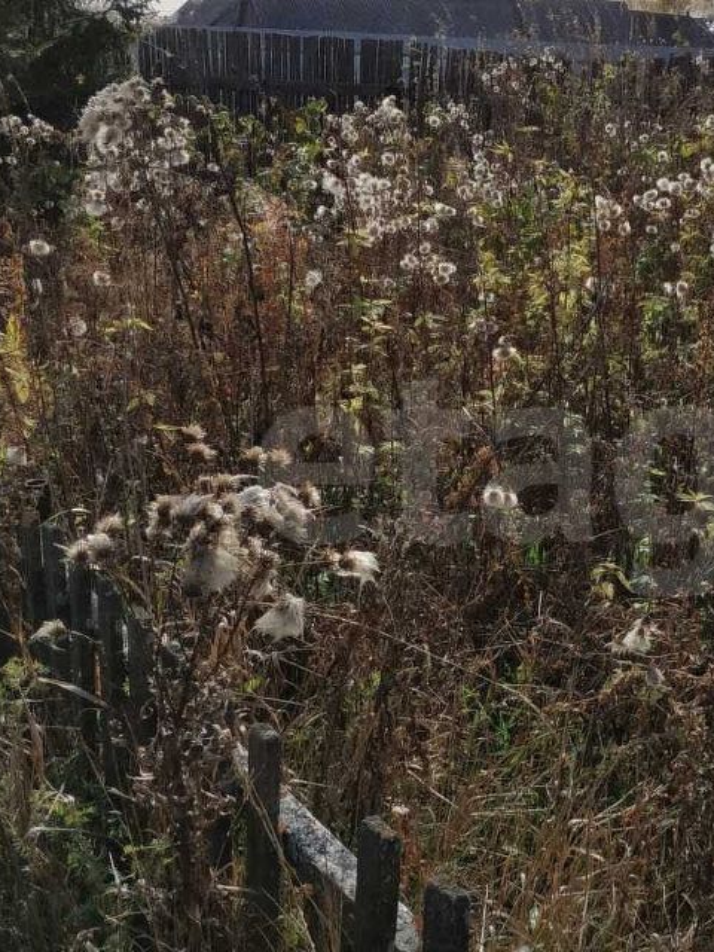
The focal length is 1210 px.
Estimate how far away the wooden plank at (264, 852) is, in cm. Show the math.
Edge pixels: (265, 725), (262, 951)
True size: about 36.4 cm
Size in pixels = sqrt((265 - 262)^2 + (951 - 725)^2) = 226 px
Depth = focal length * true size / size in pixels = 1210 * 36.4 / 226 = 194.9 cm
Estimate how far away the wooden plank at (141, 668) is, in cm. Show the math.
Edge pixels: (138, 610), (143, 741)
True size: about 24.1 cm
Size in pixels = sqrt((143 - 138)^2 + (741 - 610)^2) = 131 px
Depth = focal length * true size / size in pixels = 1210 * 24.1 / 131 = 222.6 cm
